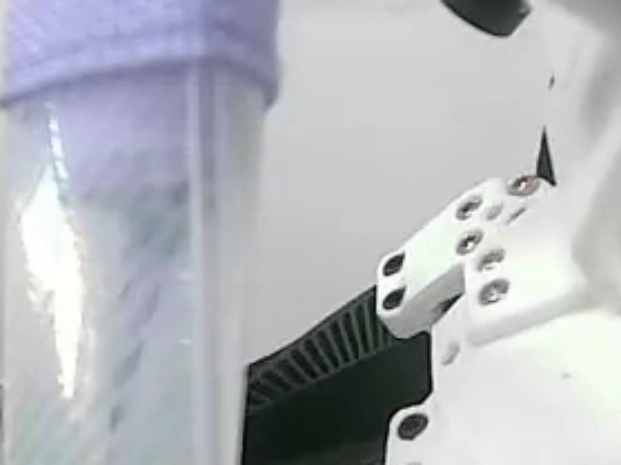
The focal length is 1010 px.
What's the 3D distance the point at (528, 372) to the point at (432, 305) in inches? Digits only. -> 2.1
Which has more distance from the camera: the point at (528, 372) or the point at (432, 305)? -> point at (432, 305)
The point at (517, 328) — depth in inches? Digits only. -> 6.9
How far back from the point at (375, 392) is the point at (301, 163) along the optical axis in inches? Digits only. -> 32.6
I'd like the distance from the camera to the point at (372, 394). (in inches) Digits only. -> 9.5
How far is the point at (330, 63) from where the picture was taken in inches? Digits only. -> 39.1
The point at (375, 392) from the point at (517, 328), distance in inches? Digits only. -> 2.8
